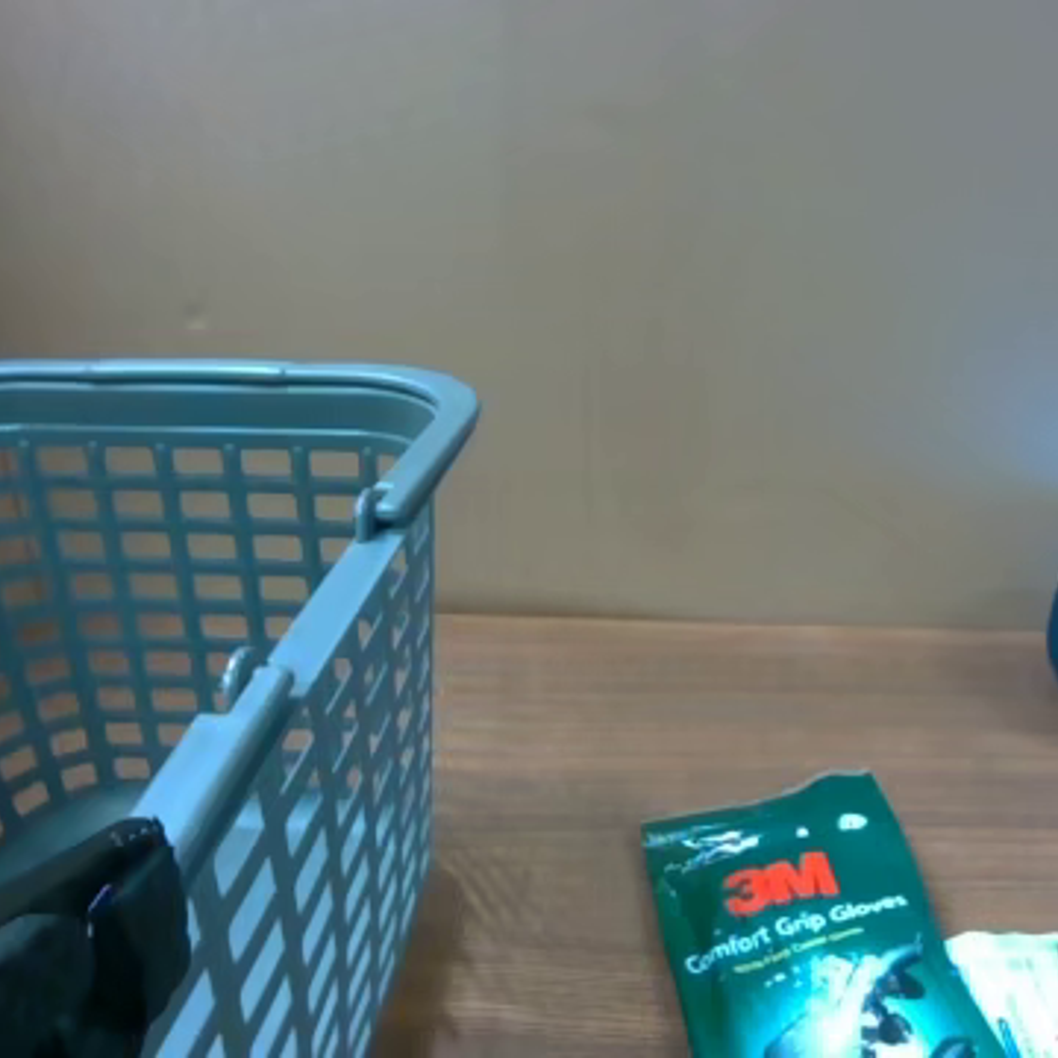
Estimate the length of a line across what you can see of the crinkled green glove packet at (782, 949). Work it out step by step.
Real size: about 12.6 cm
Opposite edges: (676, 978), (929, 911)
Apparent size = sqrt((929 - 676)^2 + (978 - 911)^2) = 262 px
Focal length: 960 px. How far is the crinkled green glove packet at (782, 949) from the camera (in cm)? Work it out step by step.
Depth = focal length * real size / apparent size = 960 * 12.6 / 262 = 46.2 cm
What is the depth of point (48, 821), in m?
0.522
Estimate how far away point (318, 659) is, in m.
0.251
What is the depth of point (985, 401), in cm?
69.7
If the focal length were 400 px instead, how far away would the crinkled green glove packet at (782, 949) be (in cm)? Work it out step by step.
Depth = focal length * real size / apparent size = 400 * 12.6 / 262 = 19.2 cm
